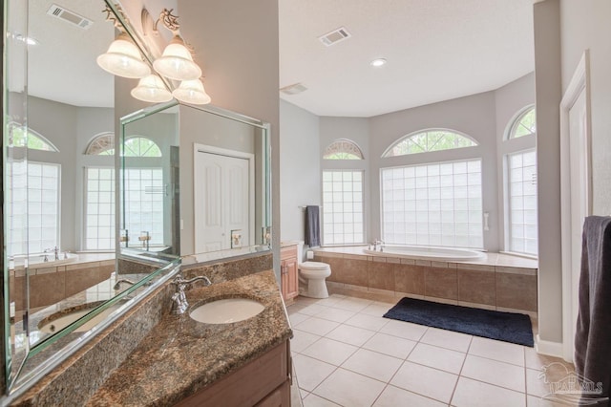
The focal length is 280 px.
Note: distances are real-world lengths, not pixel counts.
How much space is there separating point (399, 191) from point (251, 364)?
4579mm

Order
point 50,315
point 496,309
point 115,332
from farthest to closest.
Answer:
point 496,309, point 115,332, point 50,315

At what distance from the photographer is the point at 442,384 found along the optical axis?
204cm

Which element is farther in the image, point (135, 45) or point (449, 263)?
point (449, 263)

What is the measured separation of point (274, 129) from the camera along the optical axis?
2246 millimetres

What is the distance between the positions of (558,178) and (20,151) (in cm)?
326

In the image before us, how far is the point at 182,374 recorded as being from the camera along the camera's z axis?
743 mm

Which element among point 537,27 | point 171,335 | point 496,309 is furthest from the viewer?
point 496,309

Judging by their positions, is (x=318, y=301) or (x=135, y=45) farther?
(x=318, y=301)

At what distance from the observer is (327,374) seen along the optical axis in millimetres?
2201

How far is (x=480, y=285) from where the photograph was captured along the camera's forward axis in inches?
137

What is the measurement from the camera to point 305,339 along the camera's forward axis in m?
2.79

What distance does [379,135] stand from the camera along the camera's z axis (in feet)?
16.9

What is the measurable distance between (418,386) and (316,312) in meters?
1.62

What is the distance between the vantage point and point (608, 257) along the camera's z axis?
0.85m

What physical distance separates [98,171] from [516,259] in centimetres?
447

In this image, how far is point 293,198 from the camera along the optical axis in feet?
14.8

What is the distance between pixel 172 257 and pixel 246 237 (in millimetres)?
617

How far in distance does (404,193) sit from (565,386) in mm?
3335

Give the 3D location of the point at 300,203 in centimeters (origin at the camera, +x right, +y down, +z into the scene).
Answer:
(-9, 1, 465)

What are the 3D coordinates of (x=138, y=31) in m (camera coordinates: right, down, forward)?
(-0.77, -0.79, 1.28)

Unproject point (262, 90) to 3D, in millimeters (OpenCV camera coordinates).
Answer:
(-337, -878, 2158)
